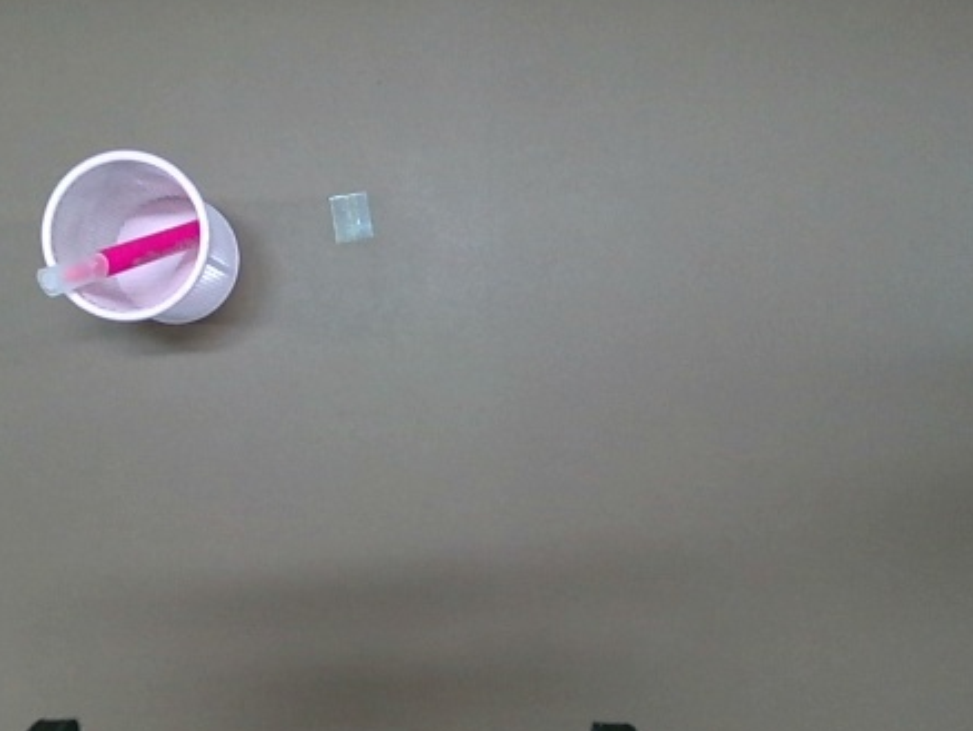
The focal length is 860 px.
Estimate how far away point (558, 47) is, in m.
0.530
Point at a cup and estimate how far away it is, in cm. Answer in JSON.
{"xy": [116, 196], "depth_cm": 48.7}
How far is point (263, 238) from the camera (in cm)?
54.5
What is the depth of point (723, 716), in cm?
55.6
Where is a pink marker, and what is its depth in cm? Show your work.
Location: (72, 274)
Opposite edges: (40, 286), (199, 230)
Apparent size = √((199 - 40)² + (286 - 230)²) = 169 px
Physical size ≈ 8.9 cm
Distance from the camera = focal length · physical size / apparent size = 860 · 8.9 / 169 = 45.3 cm
